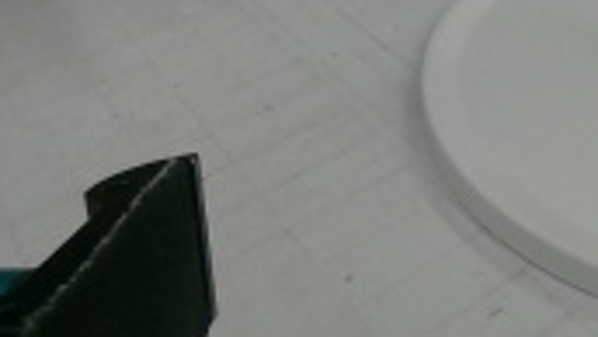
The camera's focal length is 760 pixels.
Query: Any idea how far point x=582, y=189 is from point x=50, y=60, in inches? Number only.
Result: 8.8
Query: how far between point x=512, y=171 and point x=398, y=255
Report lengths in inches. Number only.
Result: 1.7
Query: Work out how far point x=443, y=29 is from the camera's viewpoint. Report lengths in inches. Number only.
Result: 11.5
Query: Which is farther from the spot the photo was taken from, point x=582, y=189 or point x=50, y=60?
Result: point x=50, y=60
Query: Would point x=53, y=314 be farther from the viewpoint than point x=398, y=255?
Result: nope
